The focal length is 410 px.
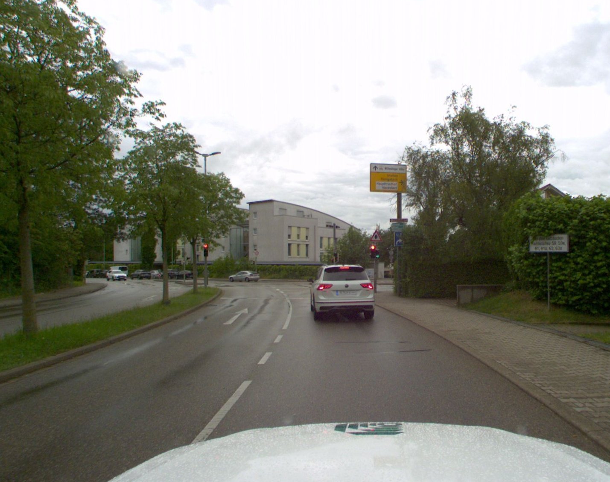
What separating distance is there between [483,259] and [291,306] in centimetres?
894

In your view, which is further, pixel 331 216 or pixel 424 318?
pixel 331 216

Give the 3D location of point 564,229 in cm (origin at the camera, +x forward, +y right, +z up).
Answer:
(958, 651, 30)

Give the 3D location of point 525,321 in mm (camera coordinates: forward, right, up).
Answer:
(9421, 5442, -1937)

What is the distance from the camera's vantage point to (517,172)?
55.4ft

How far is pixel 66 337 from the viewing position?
8618mm

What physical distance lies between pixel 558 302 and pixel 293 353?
22.9 feet

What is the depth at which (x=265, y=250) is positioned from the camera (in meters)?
70.8

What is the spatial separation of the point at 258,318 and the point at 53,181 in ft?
21.5

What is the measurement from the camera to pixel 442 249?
1794 centimetres

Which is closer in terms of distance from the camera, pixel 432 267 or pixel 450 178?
pixel 450 178

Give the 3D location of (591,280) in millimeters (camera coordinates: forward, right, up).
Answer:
(8933, 6808, -902)

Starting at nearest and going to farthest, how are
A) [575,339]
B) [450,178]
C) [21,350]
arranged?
[575,339], [21,350], [450,178]

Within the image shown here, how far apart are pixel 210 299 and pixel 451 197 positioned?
1202 centimetres

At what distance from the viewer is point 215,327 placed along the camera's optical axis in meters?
11.4

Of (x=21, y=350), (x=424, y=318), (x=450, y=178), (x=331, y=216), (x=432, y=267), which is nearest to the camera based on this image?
(x=21, y=350)

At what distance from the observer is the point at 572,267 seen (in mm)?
9375

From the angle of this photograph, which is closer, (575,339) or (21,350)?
(575,339)

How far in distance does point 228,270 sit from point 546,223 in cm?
5971

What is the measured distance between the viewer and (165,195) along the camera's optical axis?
46.0ft

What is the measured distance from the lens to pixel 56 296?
93.6ft

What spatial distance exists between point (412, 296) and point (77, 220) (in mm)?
14625

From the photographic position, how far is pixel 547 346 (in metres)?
6.75
